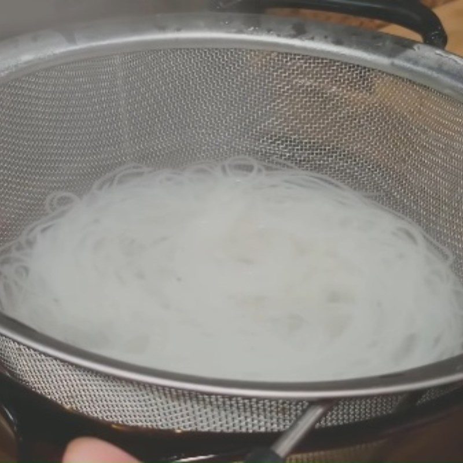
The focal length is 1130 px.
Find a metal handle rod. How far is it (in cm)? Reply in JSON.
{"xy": [301, 427], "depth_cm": 45.6}
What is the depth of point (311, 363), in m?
0.568
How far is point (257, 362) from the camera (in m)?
0.564
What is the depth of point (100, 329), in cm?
58.6
